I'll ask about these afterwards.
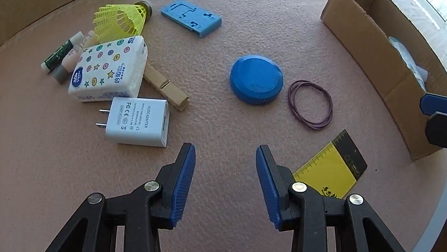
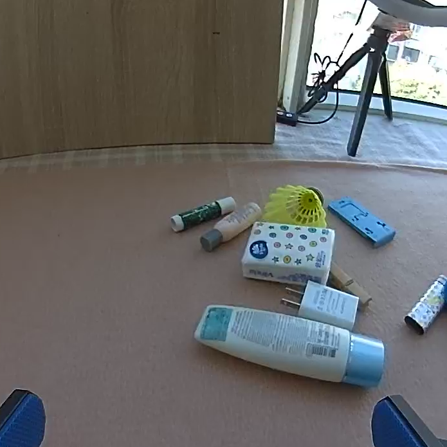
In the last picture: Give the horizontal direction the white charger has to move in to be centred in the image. left
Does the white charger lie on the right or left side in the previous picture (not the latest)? left
